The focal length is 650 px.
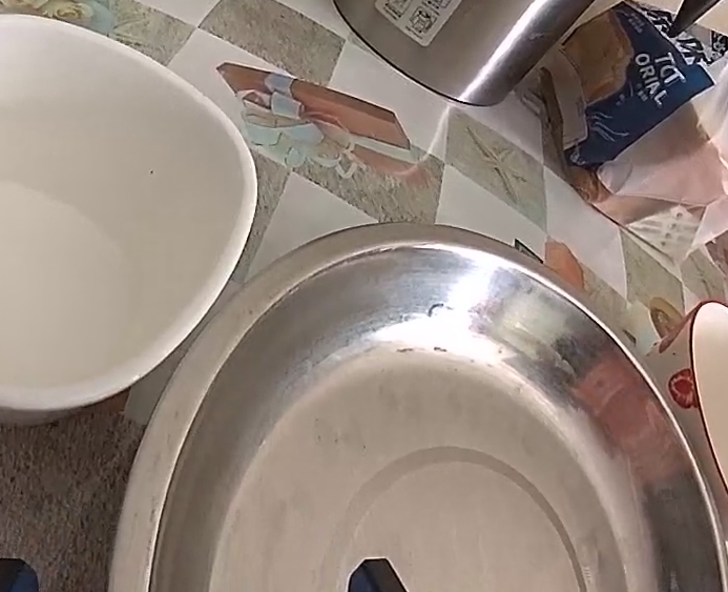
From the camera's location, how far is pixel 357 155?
285 mm

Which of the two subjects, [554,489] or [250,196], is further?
[554,489]

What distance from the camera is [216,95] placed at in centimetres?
26.1

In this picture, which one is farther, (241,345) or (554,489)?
(554,489)

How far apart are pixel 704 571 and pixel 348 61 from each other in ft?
0.93

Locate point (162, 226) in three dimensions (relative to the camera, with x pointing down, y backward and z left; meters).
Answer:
(-0.022, -0.190, 0.060)

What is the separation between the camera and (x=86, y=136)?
0.593 feet

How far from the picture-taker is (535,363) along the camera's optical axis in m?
0.22

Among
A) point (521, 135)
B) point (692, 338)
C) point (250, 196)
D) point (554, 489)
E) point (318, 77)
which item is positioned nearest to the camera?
point (250, 196)

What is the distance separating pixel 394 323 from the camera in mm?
196

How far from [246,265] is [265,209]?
28mm

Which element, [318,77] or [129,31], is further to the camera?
[318,77]

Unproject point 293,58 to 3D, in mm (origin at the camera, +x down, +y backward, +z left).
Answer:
(-117, -301, 29)

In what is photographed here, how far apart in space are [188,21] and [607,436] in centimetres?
25.1

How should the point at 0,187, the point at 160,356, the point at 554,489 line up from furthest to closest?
the point at 554,489 → the point at 0,187 → the point at 160,356

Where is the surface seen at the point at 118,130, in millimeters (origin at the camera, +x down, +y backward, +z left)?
(-51, -177, 69)

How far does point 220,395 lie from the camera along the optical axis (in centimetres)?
13.8

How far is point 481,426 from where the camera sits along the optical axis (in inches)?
8.05

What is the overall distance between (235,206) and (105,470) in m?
0.08

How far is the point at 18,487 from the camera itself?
153 mm

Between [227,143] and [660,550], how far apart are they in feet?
0.68

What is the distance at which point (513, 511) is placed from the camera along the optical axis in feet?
0.65

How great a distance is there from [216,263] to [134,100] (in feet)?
0.20
